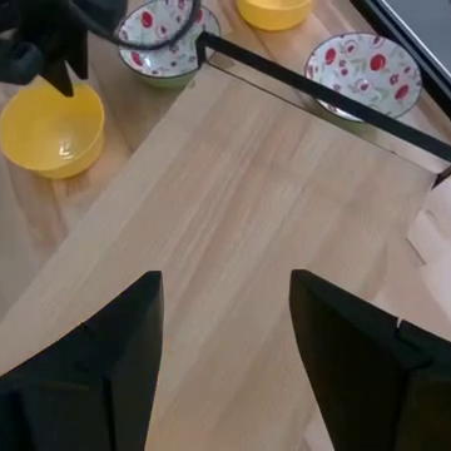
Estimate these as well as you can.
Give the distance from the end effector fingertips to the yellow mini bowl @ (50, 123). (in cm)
The gap from the gripper tips to the yellow mini bowl @ (50, 123) is around 44.3 cm.

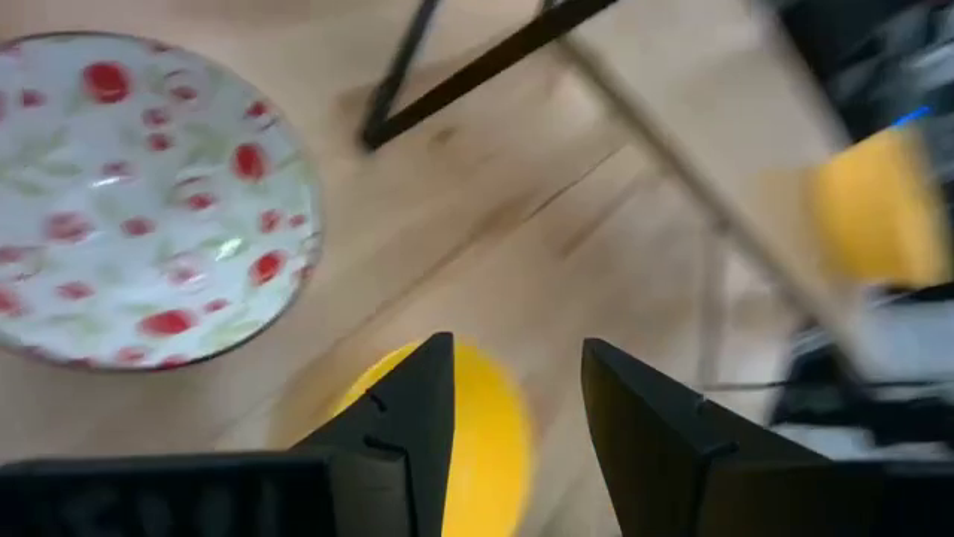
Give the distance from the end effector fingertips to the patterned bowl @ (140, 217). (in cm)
The gap from the gripper tips to the patterned bowl @ (140, 217) is around 18.1 cm.

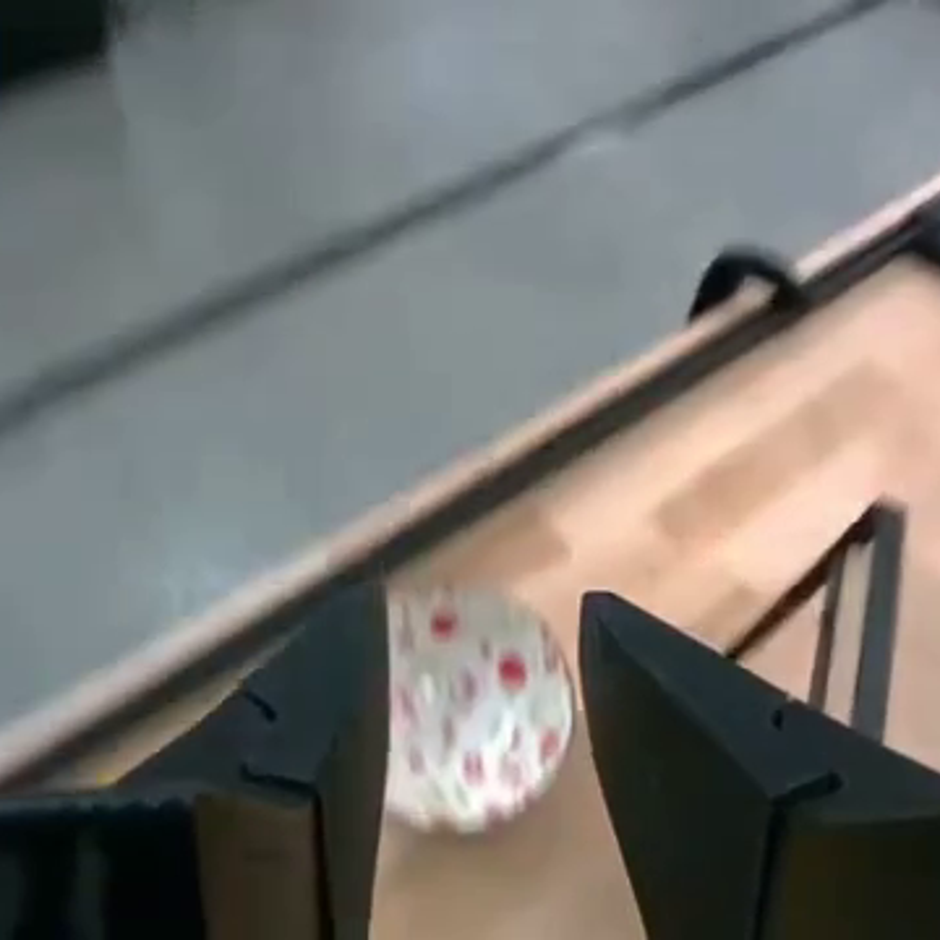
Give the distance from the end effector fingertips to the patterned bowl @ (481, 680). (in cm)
The gap from the gripper tips to the patterned bowl @ (481, 680) is around 37.0 cm.

